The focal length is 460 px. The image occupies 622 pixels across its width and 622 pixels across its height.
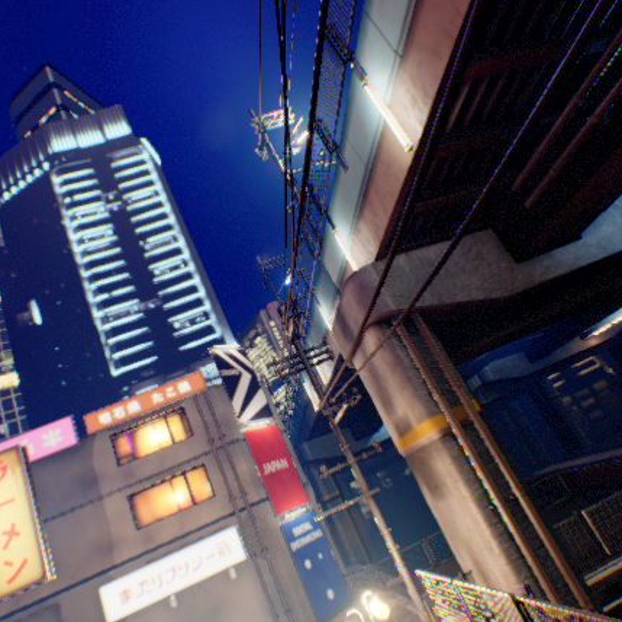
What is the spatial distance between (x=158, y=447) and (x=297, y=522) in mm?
7638

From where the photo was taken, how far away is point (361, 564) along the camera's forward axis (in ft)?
100

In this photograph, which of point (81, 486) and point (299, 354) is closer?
point (299, 354)

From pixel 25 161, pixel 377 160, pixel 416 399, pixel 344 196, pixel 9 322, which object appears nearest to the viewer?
pixel 377 160

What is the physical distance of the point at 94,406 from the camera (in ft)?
161

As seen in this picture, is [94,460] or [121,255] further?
[121,255]

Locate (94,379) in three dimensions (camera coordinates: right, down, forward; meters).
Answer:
(-24.36, 7.79, 50.57)

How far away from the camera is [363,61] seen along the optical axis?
9.63 meters

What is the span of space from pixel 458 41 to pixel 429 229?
6093 millimetres

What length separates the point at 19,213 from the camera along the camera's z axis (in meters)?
59.4

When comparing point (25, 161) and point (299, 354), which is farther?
point (25, 161)

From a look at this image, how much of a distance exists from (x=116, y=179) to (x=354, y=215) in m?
59.4

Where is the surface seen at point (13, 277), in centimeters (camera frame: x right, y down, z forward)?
(-3646, -393, 5531)

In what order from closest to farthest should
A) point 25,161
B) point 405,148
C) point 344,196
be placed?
point 405,148, point 344,196, point 25,161

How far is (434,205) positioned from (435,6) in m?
4.50

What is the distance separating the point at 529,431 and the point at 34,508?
7593 cm

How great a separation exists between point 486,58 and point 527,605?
8.18 m

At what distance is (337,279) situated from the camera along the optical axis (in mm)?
15685

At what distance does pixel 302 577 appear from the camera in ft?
65.1

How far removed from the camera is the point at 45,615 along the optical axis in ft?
59.8

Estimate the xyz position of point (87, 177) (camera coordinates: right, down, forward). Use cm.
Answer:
(-3045, -1789, 6271)

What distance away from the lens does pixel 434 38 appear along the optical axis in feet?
24.9

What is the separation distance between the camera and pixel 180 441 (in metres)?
21.6
